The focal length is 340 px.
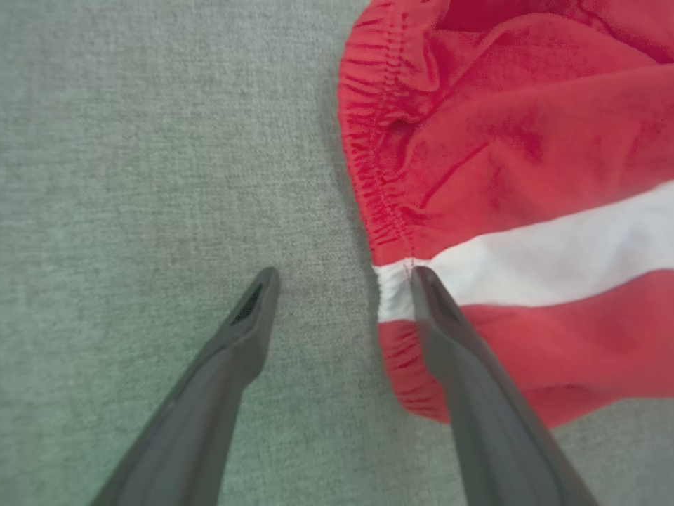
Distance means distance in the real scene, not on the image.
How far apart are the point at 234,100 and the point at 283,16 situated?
0.038 metres

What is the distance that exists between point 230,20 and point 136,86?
0.039 meters

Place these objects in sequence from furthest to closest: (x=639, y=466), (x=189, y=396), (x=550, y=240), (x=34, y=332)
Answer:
(x=639, y=466) → (x=550, y=240) → (x=34, y=332) → (x=189, y=396)

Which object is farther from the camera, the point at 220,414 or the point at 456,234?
the point at 456,234

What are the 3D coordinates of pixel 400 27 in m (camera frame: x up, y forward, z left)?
(0.071, 0.108, -0.020)

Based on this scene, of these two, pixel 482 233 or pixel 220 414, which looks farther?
pixel 482 233

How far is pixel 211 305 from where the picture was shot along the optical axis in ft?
0.321

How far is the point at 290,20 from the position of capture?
121 mm

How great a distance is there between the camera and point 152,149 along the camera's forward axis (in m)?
0.101

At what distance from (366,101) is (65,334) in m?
0.109

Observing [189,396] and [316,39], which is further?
[316,39]

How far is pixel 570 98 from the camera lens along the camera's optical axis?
113 millimetres

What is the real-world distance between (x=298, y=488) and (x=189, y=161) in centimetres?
10.3

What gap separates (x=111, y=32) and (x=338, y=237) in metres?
0.095

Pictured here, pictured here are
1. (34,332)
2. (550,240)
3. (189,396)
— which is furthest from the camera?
(550,240)

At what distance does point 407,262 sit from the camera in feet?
0.353

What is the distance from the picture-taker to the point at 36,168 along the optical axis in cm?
9.3

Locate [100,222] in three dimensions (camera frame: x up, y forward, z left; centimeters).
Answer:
(0.8, 9.5, 6.6)

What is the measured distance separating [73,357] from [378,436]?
90 millimetres

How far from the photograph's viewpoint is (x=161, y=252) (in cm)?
9.7

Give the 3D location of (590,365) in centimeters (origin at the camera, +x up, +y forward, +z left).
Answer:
(-3.3, 9.5, -7.4)

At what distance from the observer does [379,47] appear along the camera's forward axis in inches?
4.23

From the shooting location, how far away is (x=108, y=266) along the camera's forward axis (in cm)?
9.3
